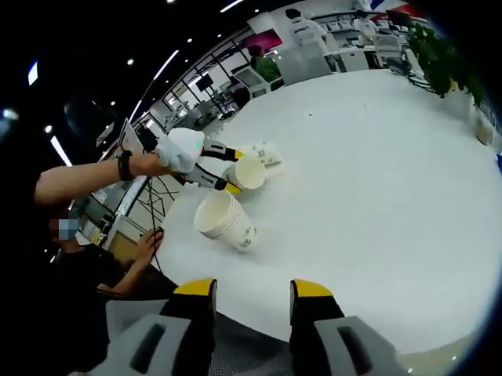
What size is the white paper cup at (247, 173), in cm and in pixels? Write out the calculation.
True size ≈ 7.2 cm
Edge pixels: (237, 161), (259, 187)
Size in pixels = √((259 − 237)² + (187 − 161)²) = 34 px
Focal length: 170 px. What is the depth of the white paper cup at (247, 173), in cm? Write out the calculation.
Distance from the camera = focal length × true size / size in pixels = 170 × 7.2 / 34 = 36.0 cm
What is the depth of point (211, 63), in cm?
377.9
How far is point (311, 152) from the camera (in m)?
0.369
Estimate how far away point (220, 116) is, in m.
4.302
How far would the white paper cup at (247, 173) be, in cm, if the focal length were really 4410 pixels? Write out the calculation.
Distance from the camera = focal length × true size / size in pixels = 4410 × 7.2 / 34 = 933.9 cm
